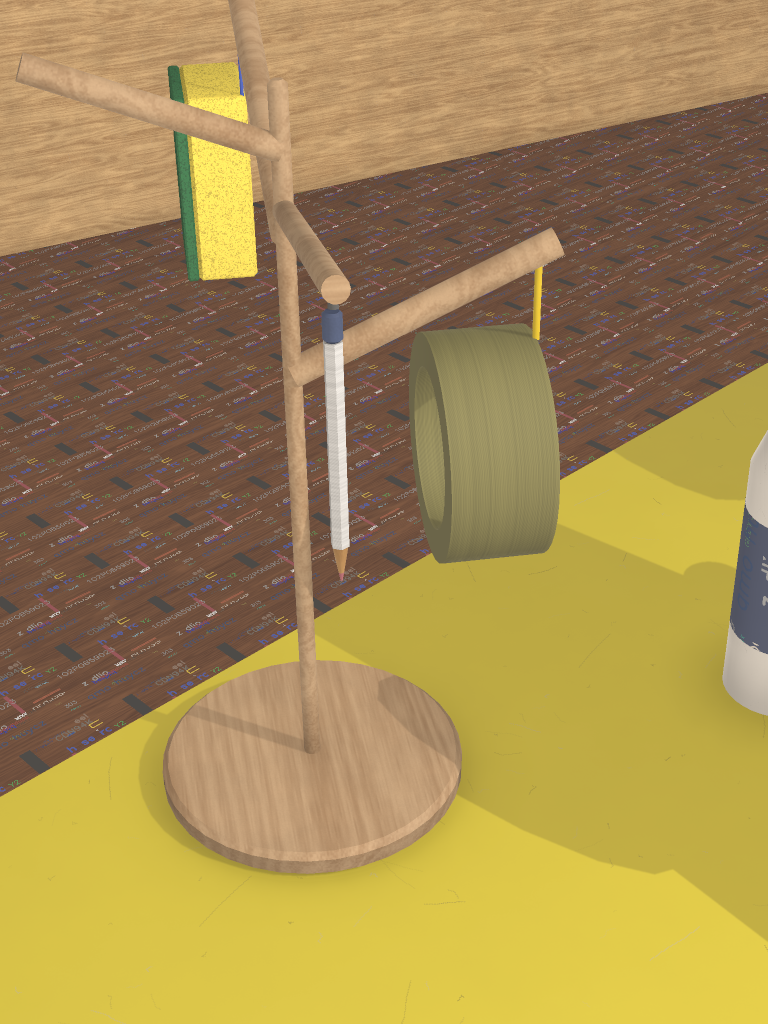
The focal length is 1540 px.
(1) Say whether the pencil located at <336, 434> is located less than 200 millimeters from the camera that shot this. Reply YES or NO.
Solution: NO
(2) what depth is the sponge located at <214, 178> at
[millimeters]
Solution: ~801 millimeters
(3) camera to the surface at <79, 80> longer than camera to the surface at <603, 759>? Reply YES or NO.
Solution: NO
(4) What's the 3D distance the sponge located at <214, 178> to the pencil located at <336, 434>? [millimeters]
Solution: ~321 millimeters
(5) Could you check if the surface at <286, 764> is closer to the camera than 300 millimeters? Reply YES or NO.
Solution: NO
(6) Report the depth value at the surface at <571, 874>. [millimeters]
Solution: ~731 millimeters
